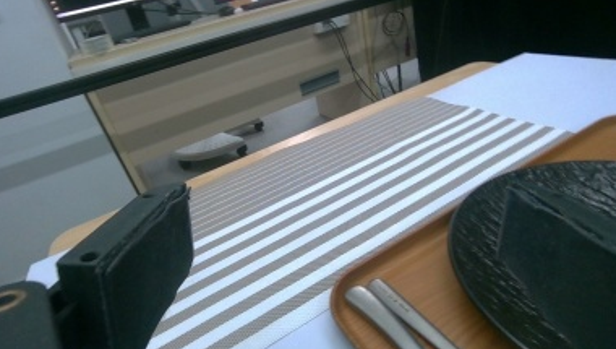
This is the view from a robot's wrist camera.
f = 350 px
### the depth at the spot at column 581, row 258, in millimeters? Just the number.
68

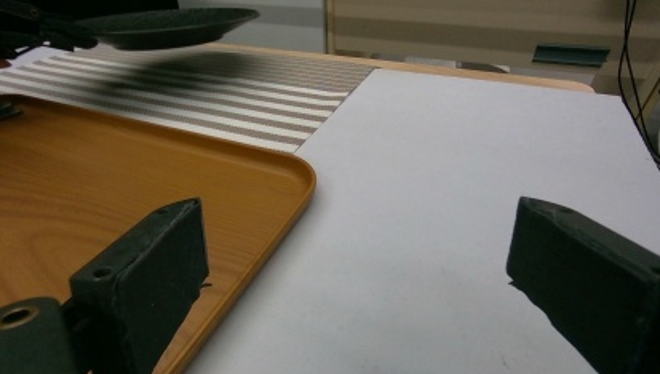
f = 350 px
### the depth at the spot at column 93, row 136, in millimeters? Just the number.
297

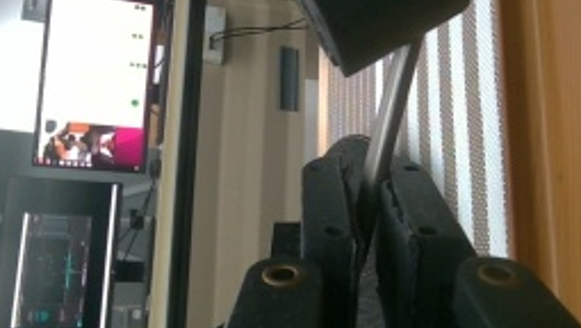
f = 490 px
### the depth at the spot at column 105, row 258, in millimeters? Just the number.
1660

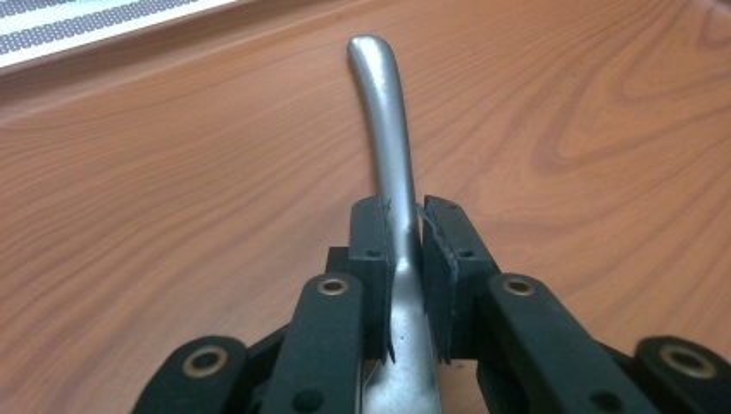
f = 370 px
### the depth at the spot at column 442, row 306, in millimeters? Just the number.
79

